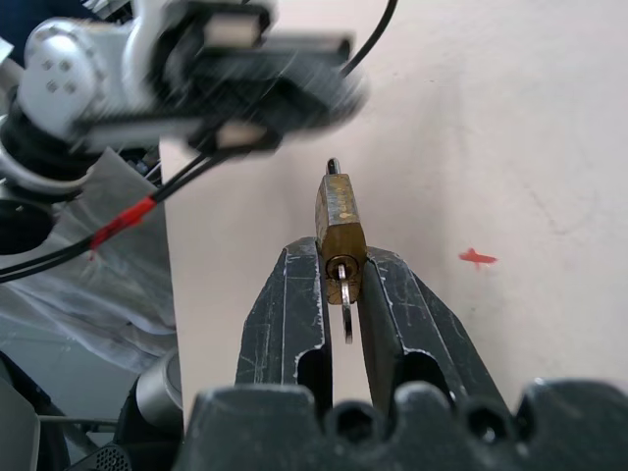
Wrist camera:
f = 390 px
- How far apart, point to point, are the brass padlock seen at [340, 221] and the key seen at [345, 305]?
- 0.018 metres
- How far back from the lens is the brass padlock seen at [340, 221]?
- 0.087 metres
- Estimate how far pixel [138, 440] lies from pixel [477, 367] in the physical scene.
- 0.410 metres
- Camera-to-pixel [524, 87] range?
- 0.235 metres
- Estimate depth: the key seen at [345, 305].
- 0.082 metres
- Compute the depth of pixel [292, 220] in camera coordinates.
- 0.254 metres
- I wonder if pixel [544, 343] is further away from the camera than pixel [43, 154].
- no
